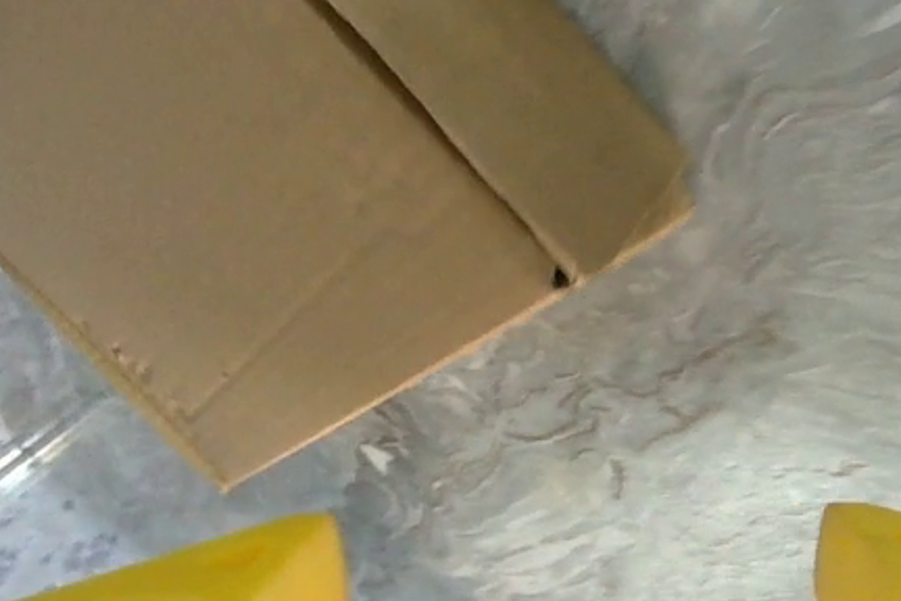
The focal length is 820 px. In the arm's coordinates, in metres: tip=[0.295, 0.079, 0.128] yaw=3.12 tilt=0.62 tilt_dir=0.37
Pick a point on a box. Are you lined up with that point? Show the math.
Box: at (299, 145)
Going straight down, the gripper lands at: (880, 118)
Offset right in the image ≈ -0.112 m
Offset up in the image ≈ -0.010 m
Image right, in the arm's axes = (cos(yaw), sin(yaw)) = (cos(3.12), sin(3.12)) = (-1.000, 0.022)
Image up, in the arm's axes = (-sin(yaw), cos(yaw)) = (-0.022, -1.000)
Move = offset right × image right + offset up × image up = -0.112 × (-1.000, 0.022) + (-0.010) × (-0.022, -1.000) = (0.112, 0.008) m
Goal = tip + move = (0.295, 0.079) + (0.112, 0.008) = (0.407, 0.087) m
Length of the move = √(0.112² + 0.008²) = 0.112 m
Lined up (within 0.02 m)? 0.112 ≥ 0.02, so no
